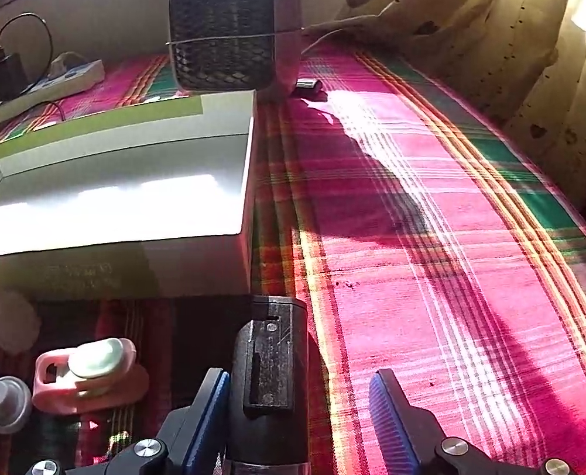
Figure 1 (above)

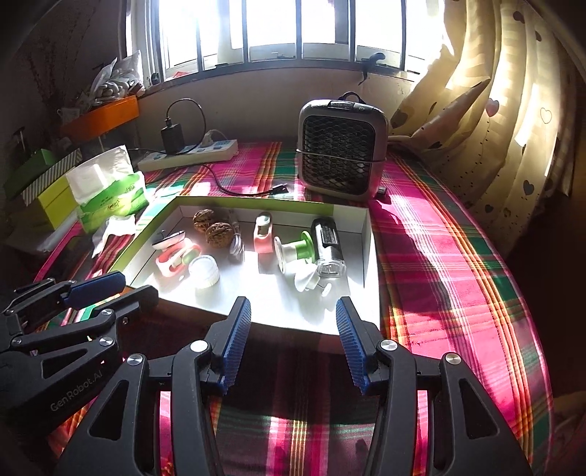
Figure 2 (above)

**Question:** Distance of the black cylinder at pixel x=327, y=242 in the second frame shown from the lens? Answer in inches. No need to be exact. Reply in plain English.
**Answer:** The scene depth at the black cylinder at pixel x=327, y=242 in the second frame shown is 8 in.

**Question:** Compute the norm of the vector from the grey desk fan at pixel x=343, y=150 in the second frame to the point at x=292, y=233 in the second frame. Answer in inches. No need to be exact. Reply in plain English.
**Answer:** As the crow flies, the grey desk fan at pixel x=343, y=150 in the second frame to the point at x=292, y=233 in the second frame is 5 in.

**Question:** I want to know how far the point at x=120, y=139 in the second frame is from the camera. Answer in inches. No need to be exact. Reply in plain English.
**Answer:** The image puts the point at x=120, y=139 in the second frame at a depth of 19 in.

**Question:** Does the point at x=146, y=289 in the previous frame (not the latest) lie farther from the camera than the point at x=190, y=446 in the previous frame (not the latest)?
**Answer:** Yes.

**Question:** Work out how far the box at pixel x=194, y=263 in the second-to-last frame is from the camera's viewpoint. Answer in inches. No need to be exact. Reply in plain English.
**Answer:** Seen from the camera, the box at pixel x=194, y=263 in the second-to-last frame lies at a depth of 5 in.

